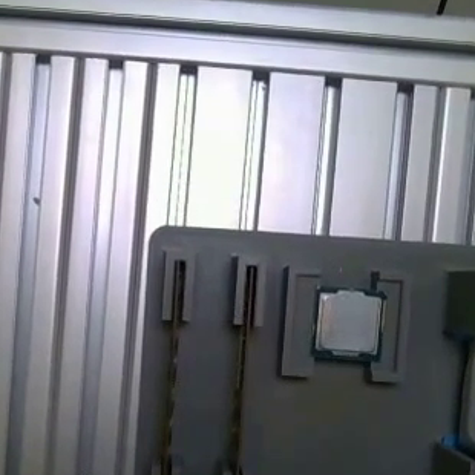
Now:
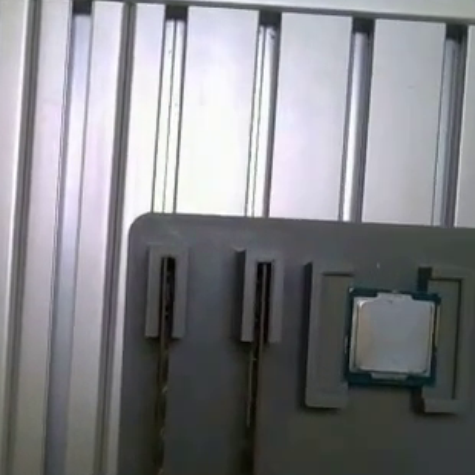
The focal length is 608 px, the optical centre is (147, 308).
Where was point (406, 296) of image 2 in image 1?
[360, 293]
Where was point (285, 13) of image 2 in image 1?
[273, 72]
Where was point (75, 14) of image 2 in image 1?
[110, 70]
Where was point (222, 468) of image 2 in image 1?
[218, 422]
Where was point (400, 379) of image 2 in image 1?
[354, 356]
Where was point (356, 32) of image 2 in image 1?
[328, 87]
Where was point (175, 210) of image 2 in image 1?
[185, 224]
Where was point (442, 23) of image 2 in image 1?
[394, 82]
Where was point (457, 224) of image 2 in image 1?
[402, 237]
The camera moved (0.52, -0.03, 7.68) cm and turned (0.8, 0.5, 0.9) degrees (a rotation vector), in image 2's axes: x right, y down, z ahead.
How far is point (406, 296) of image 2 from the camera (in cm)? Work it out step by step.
In image 1: (360, 293)
Lens distortion: small
Corrected for the turn = (360, 293) rotated by (-0.8, -0.5, -0.9) degrees = (354, 298)
Disparity in x = 354 - 406 = -52 px
Pixels from centre = 354 - 147 = 207 px
Depth = (focal length * move right - pixels from centre * move ahead) / disparity = (608 * 0.52 - 207 * 7.68) / (-52) = (316.16 - 1589.76) / (-52) = -1273.6 / (-52) = 24.5 cm
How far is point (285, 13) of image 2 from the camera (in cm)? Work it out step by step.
In image 1: (273, 72)
Lens distortion: small
Corrected for the turn = (273, 72) rotated by (-0.8, -0.5, -0.9) degrees = (263, 80)
Disparity in y = 80 - 13 = 67 px
Pixels from centre = 80 - 308 = -228 px
Depth = (focal length * move down - pixels from centre * move ahead) / disparity = (608 * (-0.03) - (-228) * 7.68) / 67 = (-18.24 - (-1751.04)) / 67 = 1732.8 / 67 = 25.9 cm
